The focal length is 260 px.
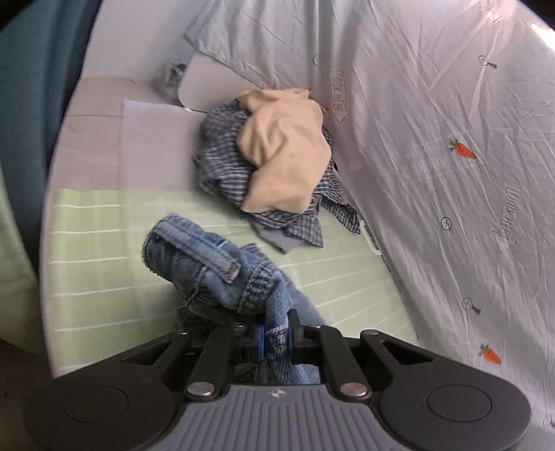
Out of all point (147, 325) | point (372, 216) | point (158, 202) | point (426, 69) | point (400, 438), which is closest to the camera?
point (400, 438)

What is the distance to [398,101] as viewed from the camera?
0.436m

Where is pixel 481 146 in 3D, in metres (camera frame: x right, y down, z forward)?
(0.415, -0.214, 0.365)

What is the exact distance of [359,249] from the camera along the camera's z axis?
1.703ft

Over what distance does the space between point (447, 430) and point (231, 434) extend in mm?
46

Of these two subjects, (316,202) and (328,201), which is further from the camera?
(328,201)

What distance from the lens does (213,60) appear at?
35.8 centimetres

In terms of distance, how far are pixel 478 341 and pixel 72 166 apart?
0.770 metres

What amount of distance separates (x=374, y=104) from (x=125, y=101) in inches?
19.68

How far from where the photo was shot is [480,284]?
402 millimetres

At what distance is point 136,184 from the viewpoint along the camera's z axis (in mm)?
296

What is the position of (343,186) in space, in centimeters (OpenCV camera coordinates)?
(16.4, -16.1, 60.3)

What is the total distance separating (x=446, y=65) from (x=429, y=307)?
527 mm

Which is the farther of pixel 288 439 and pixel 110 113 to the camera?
pixel 110 113

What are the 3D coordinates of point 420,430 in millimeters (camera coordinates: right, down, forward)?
(30, 37, 38)

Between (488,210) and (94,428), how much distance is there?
1.930ft

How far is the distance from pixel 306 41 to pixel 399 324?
0.608 metres

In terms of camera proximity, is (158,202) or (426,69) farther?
(426,69)

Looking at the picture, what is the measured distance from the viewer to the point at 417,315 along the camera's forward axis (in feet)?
1.662

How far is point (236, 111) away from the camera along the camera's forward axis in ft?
1.237

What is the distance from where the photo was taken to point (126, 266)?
246 mm

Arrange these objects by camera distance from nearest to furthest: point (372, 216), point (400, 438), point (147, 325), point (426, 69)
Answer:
point (400, 438) < point (147, 325) < point (426, 69) < point (372, 216)

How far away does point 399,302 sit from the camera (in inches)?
20.50
